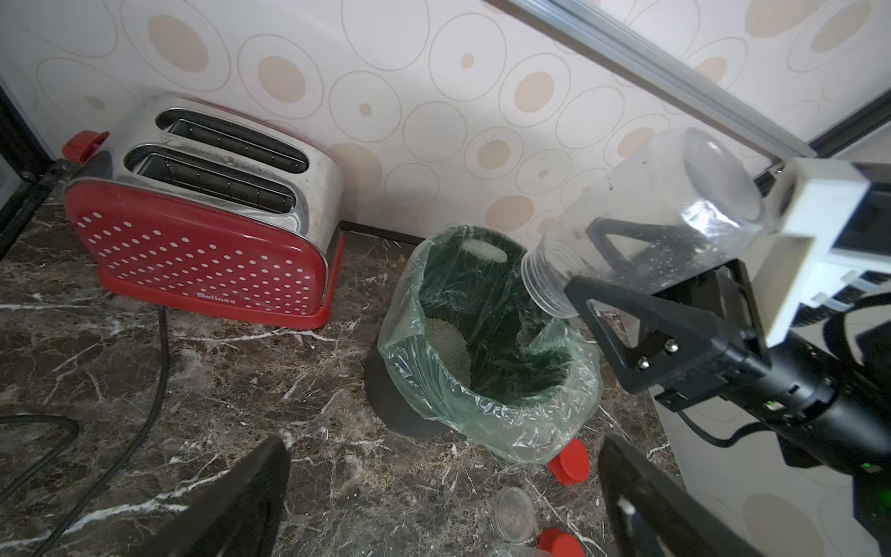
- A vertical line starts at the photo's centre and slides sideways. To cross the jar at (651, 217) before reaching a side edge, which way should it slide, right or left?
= right
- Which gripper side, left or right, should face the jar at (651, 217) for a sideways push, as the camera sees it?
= right
